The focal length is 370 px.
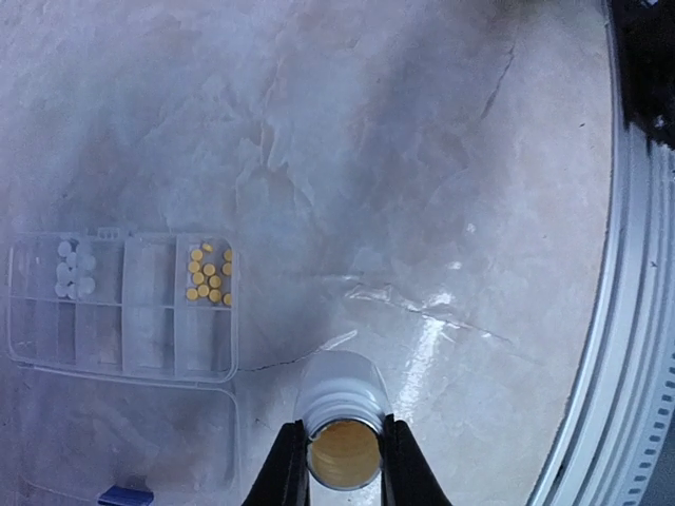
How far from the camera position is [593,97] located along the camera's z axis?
21.8 cm

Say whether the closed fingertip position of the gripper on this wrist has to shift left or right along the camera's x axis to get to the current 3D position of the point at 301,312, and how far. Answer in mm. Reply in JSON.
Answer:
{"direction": "left", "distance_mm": 19}

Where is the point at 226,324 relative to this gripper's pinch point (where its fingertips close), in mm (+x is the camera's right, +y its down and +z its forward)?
(-54, -18, 73)

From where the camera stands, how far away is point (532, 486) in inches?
6.87

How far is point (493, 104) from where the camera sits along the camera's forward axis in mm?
202

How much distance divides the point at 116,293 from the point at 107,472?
0.323 feet

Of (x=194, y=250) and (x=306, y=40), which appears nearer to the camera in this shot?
(x=194, y=250)

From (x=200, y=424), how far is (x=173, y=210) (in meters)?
0.105

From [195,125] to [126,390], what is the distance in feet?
0.458

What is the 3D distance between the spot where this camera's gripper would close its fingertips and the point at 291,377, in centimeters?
7.8

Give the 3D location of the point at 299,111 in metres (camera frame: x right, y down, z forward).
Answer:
(-0.021, -0.075, 0.185)

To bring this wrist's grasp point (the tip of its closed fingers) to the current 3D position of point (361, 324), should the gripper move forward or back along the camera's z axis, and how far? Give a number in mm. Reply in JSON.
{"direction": "forward", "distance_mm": 81}

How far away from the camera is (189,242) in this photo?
0.556ft

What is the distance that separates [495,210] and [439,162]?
0.133 feet

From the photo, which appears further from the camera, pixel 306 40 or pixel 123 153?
pixel 306 40

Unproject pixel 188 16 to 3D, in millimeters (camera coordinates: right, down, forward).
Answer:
(-93, -147, 185)

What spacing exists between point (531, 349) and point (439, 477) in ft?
0.283

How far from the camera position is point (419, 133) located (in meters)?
0.192

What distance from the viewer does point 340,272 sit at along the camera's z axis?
17.7 cm

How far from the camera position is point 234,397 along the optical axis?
0.163 metres

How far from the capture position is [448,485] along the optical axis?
0.555ft

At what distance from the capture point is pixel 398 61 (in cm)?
19.7

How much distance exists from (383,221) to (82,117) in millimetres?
181

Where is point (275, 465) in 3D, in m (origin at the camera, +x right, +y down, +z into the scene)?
(-0.014, 0.046, 0.071)

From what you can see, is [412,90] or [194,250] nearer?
[194,250]
